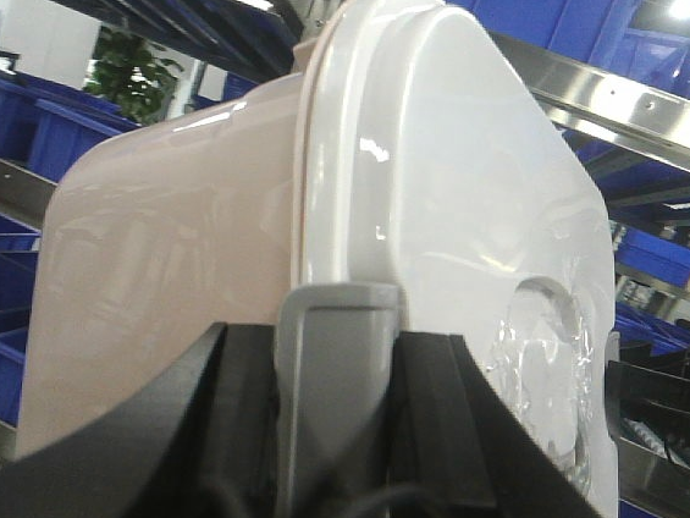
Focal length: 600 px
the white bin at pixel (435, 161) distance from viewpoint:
0.151 m
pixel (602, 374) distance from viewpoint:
0.314 m
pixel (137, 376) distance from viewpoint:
0.177 m
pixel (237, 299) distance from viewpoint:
0.148 m
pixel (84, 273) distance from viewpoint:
0.198 m
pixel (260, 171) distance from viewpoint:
0.148 m
